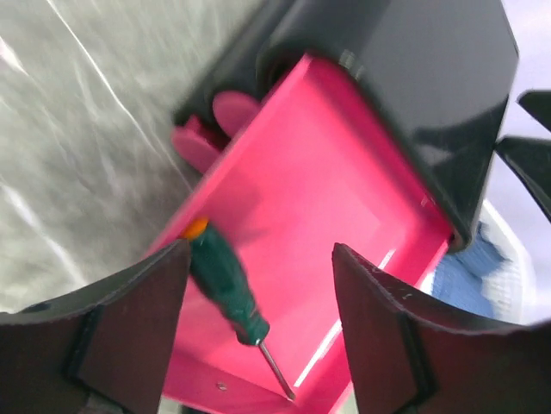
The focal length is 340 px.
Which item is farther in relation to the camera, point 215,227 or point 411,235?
point 411,235

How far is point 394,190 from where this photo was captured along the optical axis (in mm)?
235

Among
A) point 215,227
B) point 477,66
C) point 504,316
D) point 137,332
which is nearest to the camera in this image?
point 137,332

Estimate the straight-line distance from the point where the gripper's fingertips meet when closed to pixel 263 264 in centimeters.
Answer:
5.8

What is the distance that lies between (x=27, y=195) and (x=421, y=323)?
252 mm

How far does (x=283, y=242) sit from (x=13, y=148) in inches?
7.38

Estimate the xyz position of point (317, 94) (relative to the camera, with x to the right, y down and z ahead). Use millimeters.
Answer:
(24, -63, 186)

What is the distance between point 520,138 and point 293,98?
0.168 metres

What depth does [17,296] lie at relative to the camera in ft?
0.716

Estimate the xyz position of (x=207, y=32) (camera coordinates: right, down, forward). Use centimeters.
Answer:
(-6.1, -16.3, 30.9)

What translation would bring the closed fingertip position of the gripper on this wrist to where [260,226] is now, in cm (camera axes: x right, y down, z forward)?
(-0.2, -0.8, 4.9)

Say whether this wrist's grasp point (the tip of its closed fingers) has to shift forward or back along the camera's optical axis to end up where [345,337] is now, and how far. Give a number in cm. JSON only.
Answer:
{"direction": "back", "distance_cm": 2.3}

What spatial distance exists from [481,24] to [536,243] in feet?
1.889

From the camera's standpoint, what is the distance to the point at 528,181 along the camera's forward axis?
23.8cm

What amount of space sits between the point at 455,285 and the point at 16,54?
569mm

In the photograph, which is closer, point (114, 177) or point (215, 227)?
point (215, 227)

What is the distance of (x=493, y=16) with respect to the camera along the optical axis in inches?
9.80

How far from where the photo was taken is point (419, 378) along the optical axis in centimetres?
6.2

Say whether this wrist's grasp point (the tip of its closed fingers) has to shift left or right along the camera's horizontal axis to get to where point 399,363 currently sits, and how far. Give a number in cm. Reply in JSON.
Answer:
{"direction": "right", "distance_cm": 3.3}

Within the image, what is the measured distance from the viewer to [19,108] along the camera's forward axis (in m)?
0.221

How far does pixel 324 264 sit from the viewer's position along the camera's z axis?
23.0cm

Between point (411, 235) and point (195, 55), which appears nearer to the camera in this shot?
point (411, 235)

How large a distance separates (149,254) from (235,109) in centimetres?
10.6

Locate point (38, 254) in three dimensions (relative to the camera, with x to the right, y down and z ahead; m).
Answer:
(-0.160, 0.030, 0.226)

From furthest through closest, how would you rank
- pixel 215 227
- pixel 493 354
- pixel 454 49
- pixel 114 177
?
pixel 114 177 > pixel 454 49 > pixel 215 227 > pixel 493 354

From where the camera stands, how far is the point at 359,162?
0.220 meters

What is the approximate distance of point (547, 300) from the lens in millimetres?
680
